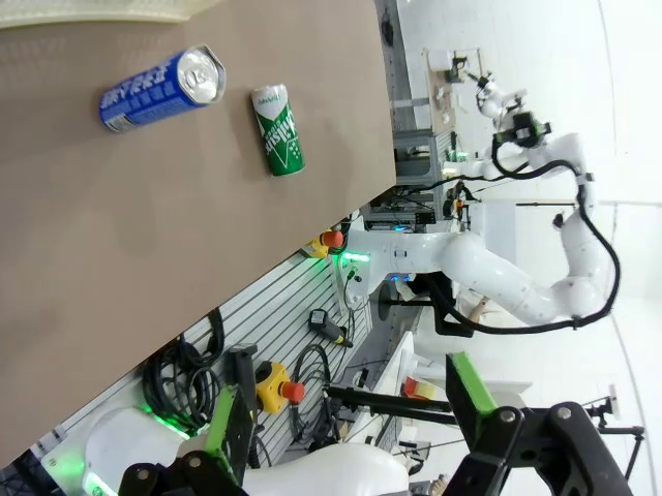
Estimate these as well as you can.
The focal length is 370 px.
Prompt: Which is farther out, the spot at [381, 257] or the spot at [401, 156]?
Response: spot at [401, 156]

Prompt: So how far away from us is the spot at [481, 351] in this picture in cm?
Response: 403.2

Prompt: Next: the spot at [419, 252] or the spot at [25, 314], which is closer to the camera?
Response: spot at [25, 314]

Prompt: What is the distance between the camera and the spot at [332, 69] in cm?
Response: 69.1

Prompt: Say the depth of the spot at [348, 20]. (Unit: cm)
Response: 73.7

